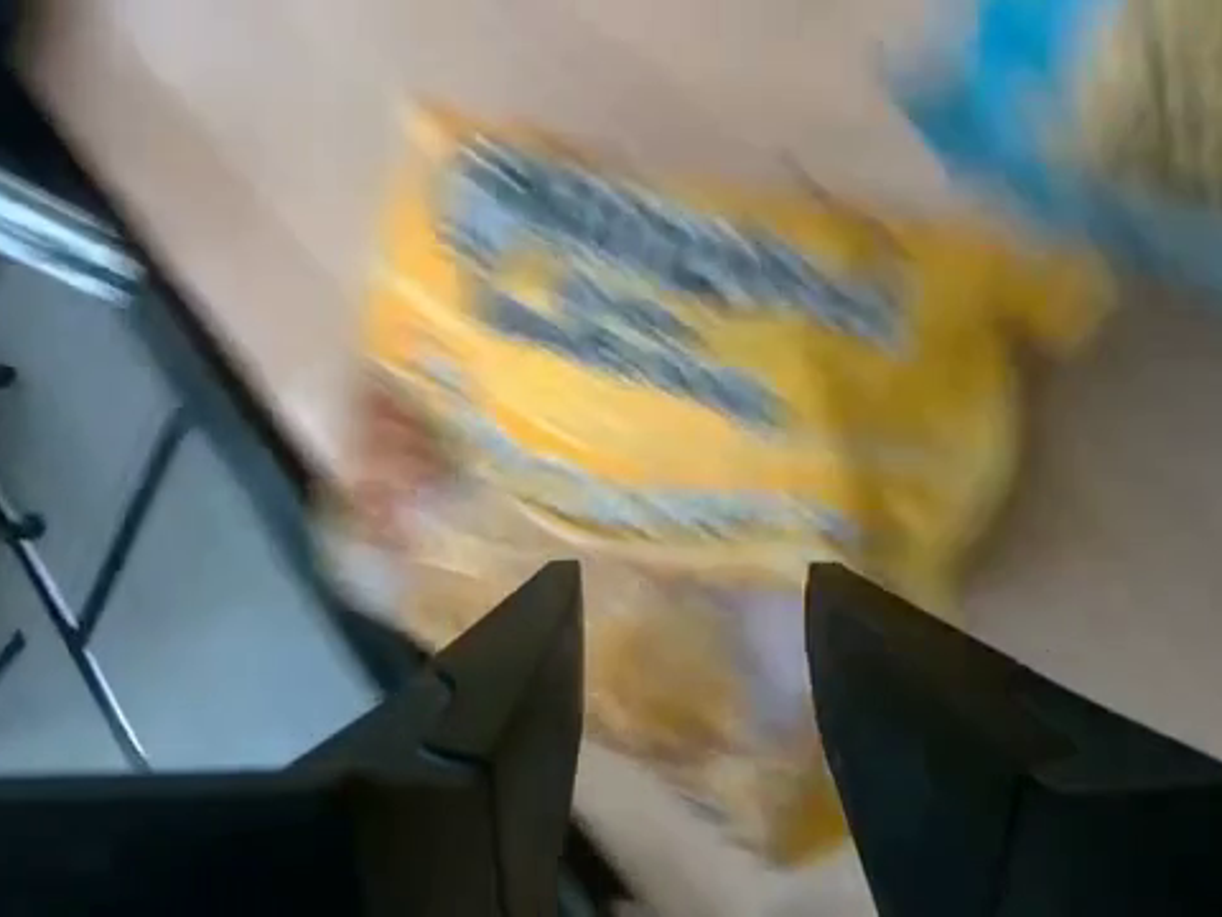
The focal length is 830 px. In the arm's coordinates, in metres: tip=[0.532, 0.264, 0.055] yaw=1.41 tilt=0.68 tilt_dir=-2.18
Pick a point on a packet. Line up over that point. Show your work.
Packet: pixel (691, 383)
Going straight down, the gripper lands at: (874, 534)
Gap right in the image ≈ -0.019 m
Gap up in the image ≈ 0.028 m
Image right, in the arm's axes = (cos(yaw), sin(yaw)) = (cos(1.41), sin(1.41)) = (0.160, 0.987)
Image up, in the arm's axes = (-sin(yaw), cos(yaw)) = (-0.987, 0.160)
Move = gap right × image right + gap up × image up = -0.019 × (0.160, 0.987) + 0.028 × (-0.987, 0.160) = (-0.031, -0.014) m
New position = tip + move = (0.532, 0.264) + (-0.031, -0.014) = (0.501, 0.250) m
Length of the move = √((-0.031)² + (-0.014)²) = 0.034 m
Lined up before the move (within 0.02 m)? 0.034 ≥ 0.02, so no
